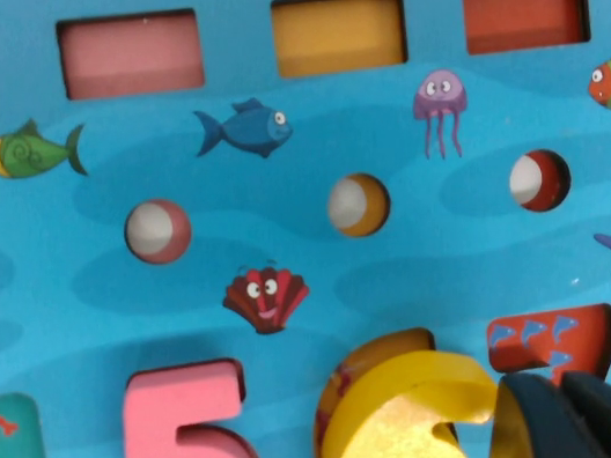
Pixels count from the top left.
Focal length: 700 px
From the lens, the surface at (211, 137) is about 13.9 centimetres away.
From the lens, the board at pixel (146, 115) is about 13.7 centimetres away.
From the lens, the surface at (140, 170) is about 13.7 centimetres away.
From the lens, the surface at (178, 228) is about 14.0 centimetres away.
